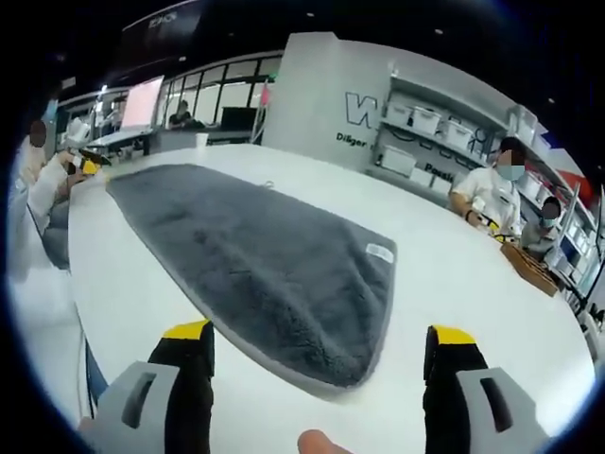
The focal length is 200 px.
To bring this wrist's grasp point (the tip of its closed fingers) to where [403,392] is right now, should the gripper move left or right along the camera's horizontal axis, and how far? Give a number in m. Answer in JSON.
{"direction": "right", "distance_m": 0.075}

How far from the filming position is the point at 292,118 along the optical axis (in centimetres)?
261.2

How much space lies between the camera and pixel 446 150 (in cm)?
202.0

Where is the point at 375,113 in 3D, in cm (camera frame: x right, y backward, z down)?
(84.5, -223.6, -163.6)

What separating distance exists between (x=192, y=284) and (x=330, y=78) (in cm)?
305.8

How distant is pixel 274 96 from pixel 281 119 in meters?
0.43

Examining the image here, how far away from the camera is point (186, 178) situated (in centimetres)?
45.3

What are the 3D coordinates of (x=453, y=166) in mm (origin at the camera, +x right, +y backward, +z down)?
(1864, -2066, -914)

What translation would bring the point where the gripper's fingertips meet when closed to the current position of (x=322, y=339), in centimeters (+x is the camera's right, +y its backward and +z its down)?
(-0.2, -4.2, 4.1)

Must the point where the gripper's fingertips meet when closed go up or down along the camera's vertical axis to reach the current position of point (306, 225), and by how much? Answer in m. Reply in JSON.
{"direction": "up", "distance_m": 0.074}

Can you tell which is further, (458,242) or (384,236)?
(458,242)

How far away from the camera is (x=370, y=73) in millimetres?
1989

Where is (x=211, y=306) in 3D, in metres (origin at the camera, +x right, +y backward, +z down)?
(-0.102, -0.174, 0.072)

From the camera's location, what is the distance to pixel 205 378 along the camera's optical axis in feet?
0.21

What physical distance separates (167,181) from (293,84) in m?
2.85

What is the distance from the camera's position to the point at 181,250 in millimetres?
230

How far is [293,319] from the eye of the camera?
183 mm

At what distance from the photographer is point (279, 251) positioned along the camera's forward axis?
0.914ft

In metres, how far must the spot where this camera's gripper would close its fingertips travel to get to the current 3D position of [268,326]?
0.07

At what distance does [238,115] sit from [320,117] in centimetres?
196.8

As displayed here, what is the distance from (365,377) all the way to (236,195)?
0.41m

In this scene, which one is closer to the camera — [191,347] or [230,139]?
[191,347]

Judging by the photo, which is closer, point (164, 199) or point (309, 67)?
point (164, 199)

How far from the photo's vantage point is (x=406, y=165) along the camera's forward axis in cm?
204.1

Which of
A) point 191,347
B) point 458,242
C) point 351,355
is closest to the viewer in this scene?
point 191,347

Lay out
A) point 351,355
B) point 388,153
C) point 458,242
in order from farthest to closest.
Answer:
point 388,153 → point 458,242 → point 351,355

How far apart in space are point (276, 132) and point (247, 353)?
3150mm
